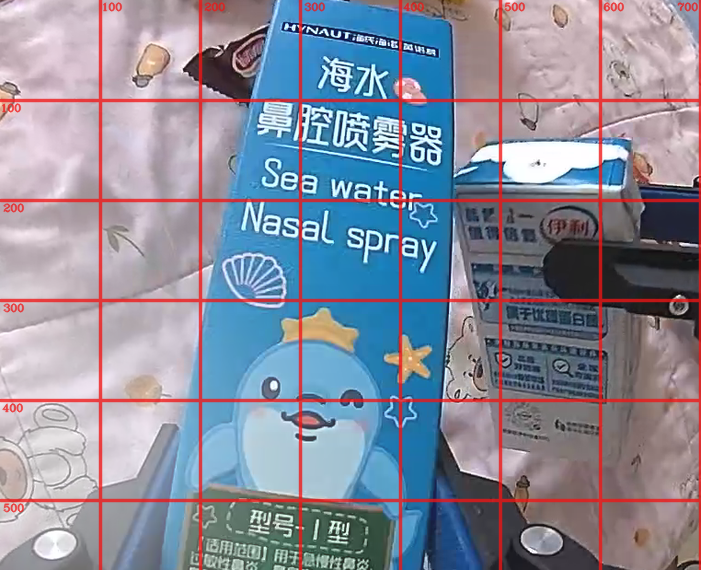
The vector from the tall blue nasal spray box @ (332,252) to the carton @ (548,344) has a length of 10 centimeters.
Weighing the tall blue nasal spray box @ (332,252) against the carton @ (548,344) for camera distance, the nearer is the tall blue nasal spray box.
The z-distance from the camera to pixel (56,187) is 19 centimeters.
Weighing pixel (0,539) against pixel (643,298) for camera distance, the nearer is pixel (643,298).
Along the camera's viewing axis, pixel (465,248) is 17 centimeters out.
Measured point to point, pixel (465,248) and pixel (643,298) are 6 centimeters apart.
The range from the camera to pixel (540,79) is 35 centimeters.
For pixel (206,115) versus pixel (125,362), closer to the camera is pixel (125,362).
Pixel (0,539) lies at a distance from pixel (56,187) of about 13 centimeters.
